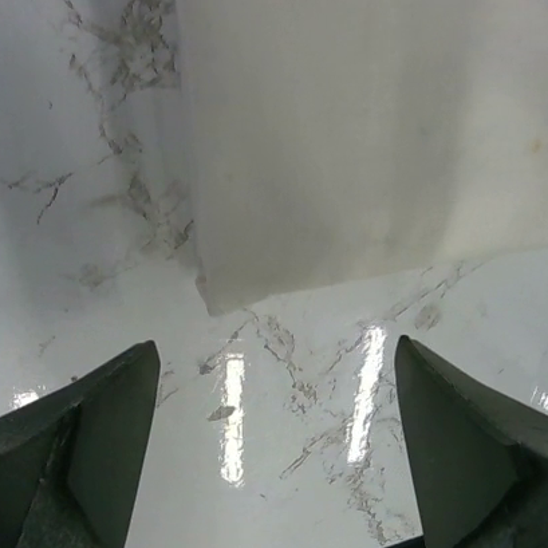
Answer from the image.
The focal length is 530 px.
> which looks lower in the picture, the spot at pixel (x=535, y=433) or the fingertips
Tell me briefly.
In the picture, the spot at pixel (x=535, y=433) appears lower than the fingertips.
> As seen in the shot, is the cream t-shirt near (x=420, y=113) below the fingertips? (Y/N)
N.
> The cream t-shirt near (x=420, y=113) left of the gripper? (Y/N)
N.
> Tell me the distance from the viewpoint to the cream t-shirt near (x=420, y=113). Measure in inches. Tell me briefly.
Somewhere near 6.5 inches.
